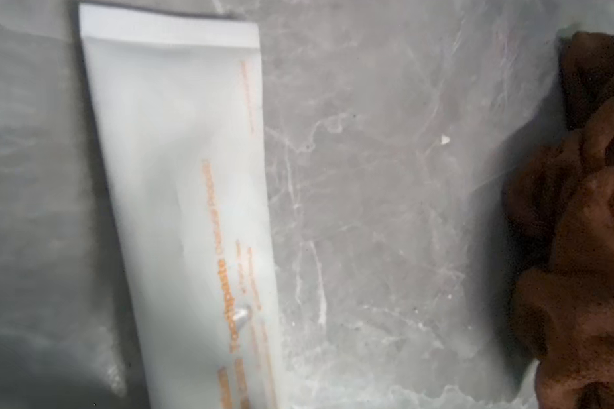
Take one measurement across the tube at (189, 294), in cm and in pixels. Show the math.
Actual size ≈ 4.2 cm
Edge pixels: (129, 301), (276, 285)
Apparent size = √((276 − 129)² + (301 − 285)²) = 148 px
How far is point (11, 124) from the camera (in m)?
0.098
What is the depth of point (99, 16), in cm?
10.9
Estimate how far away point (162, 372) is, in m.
0.109
